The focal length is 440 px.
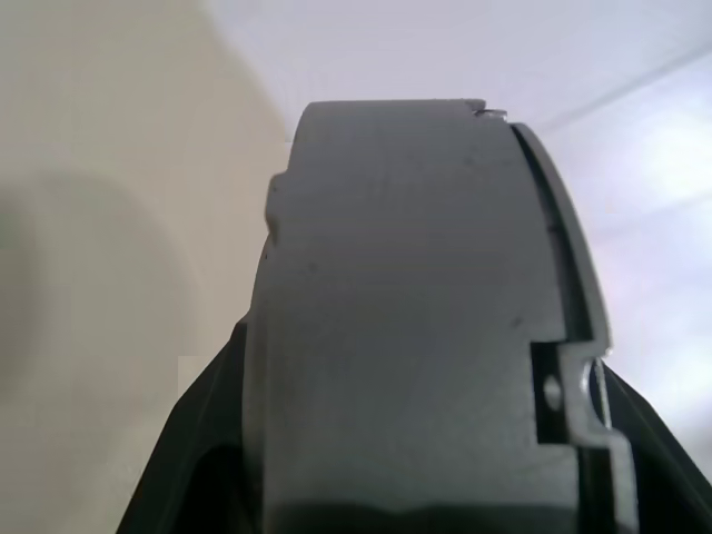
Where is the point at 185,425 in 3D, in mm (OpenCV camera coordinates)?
(-26, 24, 68)

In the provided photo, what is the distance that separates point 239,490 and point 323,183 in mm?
49

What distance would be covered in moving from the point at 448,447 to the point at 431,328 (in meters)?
0.016

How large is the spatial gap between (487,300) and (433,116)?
4.0 cm

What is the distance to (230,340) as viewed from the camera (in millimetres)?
84

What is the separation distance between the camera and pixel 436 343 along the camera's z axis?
0.060 metres

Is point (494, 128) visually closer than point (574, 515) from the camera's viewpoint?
No

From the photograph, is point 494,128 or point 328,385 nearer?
point 328,385

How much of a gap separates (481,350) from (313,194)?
0.035 meters

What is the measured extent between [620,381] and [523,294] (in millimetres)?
30

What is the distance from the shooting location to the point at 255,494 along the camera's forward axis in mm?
61

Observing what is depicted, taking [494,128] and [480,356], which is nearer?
[480,356]

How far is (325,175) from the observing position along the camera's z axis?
73 millimetres

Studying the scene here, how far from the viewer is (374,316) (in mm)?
61

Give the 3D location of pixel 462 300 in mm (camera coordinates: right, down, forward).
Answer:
(15, 4, 61)

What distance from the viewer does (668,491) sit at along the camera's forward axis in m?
0.063

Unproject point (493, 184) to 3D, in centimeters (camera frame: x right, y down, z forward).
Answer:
(2.2, -1.4, 7.0)

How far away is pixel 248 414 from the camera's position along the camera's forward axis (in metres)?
0.064

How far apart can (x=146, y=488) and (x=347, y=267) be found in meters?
0.042

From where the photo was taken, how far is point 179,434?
2.63 inches

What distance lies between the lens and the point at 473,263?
0.207 ft
